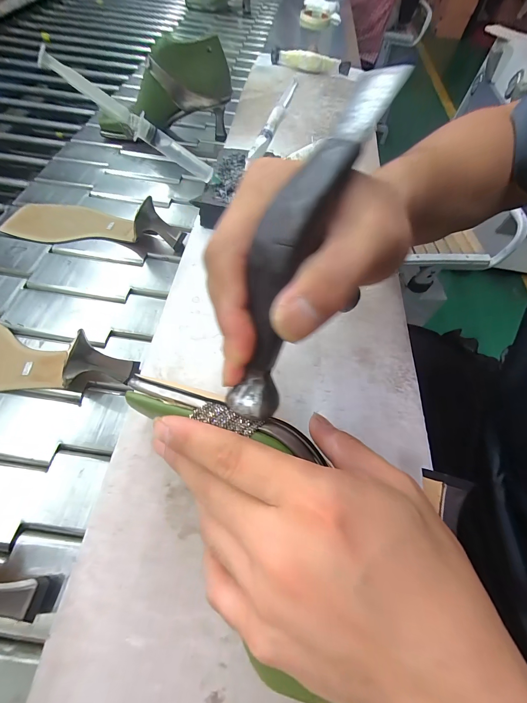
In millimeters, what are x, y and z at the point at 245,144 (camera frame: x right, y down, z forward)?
(-28, -328, 456)

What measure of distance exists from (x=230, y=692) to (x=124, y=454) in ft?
0.51

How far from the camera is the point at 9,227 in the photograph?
1.277 ft

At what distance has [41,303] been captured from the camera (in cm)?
34.0

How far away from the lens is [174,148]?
0.29 m

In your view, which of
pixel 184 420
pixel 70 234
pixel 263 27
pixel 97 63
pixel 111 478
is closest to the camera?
pixel 184 420

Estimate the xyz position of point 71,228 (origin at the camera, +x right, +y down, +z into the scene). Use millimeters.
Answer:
(-266, -171, 398)

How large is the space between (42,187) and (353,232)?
1.822 feet

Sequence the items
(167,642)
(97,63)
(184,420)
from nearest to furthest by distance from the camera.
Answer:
(184,420), (167,642), (97,63)

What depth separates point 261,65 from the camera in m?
0.63

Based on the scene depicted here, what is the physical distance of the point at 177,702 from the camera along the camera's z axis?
0.512 feet

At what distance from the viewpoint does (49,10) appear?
89.1 centimetres

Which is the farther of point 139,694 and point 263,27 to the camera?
point 263,27

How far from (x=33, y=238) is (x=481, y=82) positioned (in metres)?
1.88

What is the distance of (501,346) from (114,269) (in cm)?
170.1

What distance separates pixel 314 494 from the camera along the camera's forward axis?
0.370 feet

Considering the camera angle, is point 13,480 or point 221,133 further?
point 221,133

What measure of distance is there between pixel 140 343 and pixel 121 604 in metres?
0.23

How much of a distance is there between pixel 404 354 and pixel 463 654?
0.732 ft

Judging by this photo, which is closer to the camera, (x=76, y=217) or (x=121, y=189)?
(x=76, y=217)

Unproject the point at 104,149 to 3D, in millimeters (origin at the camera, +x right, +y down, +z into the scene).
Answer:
(-293, -372, 528)

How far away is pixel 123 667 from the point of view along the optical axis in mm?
161

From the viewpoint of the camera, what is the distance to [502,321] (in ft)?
4.52
